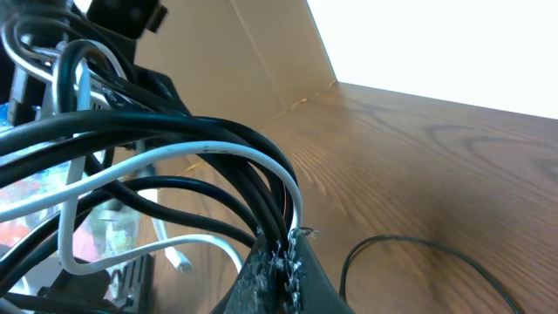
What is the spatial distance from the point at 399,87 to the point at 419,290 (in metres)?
0.555

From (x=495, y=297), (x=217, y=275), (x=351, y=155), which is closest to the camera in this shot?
(x=495, y=297)

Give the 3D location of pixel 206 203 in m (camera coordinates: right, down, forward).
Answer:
(-0.183, 0.126, 0.740)

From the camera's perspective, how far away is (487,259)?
0.321m

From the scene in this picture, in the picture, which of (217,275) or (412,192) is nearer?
(412,192)

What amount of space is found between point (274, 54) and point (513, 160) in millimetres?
719

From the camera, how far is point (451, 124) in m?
0.543

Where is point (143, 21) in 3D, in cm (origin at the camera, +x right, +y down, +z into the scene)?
(-10.1, -10.2, 21.4)

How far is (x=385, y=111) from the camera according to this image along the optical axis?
69.9 cm

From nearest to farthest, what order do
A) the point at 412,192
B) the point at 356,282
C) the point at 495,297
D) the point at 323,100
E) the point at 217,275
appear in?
the point at 495,297
the point at 356,282
the point at 412,192
the point at 217,275
the point at 323,100

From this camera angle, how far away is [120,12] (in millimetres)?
202

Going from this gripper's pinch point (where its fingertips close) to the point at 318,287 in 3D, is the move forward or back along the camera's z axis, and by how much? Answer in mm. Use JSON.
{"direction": "back", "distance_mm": 34}

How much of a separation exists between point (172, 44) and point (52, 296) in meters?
0.696

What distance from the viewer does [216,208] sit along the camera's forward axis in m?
0.697

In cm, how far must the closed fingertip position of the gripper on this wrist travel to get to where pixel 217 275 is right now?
45.6

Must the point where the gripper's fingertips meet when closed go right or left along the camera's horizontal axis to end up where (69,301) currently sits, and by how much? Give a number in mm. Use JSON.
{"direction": "left", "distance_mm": 278}

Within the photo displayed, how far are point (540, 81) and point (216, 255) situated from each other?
2.021ft

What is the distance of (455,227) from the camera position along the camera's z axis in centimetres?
37.0

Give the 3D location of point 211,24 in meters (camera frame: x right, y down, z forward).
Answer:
(-0.196, -0.394, 0.851)

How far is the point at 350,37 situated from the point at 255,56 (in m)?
0.298

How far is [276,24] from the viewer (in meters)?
0.907

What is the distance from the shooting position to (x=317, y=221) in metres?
0.495

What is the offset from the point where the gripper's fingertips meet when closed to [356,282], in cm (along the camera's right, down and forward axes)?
(10.6, 13.3, 27.7)

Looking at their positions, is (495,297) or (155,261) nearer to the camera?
(495,297)

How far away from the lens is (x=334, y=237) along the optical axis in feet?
1.474

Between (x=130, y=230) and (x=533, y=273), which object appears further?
(x=130, y=230)

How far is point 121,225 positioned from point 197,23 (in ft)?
2.335
